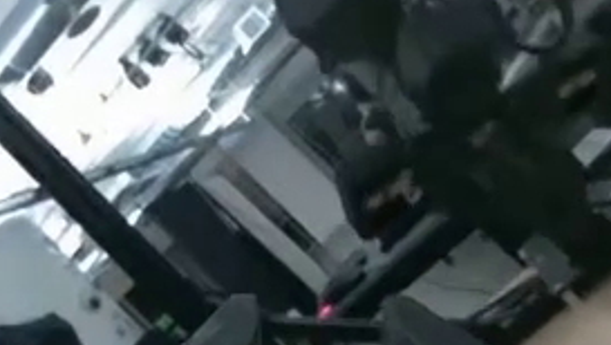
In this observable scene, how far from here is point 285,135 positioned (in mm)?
4372

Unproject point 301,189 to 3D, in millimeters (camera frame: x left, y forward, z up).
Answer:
(33, 4372, -102)

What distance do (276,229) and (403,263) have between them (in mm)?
3080

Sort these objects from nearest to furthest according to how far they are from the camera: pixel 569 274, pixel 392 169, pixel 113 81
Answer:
1. pixel 392 169
2. pixel 569 274
3. pixel 113 81

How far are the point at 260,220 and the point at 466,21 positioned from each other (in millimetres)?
3967

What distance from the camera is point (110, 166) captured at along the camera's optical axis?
13.965 feet

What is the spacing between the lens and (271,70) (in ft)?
14.278

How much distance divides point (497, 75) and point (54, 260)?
3827 mm

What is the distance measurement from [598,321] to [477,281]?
62.0cm

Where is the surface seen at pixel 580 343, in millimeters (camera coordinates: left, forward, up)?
(-244, 663, -153)

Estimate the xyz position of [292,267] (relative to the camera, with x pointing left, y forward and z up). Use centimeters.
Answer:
(8.6, 433.3, -56.7)

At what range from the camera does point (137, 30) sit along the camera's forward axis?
4.289 metres

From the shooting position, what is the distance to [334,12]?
45.8 cm

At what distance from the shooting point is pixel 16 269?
12.550 ft

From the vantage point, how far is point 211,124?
14.284ft

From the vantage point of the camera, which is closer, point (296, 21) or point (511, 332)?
point (296, 21)

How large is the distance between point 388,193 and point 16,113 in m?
0.511

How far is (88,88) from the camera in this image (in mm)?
4189

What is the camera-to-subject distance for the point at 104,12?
13.397 ft

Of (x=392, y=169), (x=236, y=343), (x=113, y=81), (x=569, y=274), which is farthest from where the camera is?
(x=113, y=81)

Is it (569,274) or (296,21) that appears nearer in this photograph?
(296,21)

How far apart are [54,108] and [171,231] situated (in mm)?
984

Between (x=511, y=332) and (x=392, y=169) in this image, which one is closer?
(x=392, y=169)
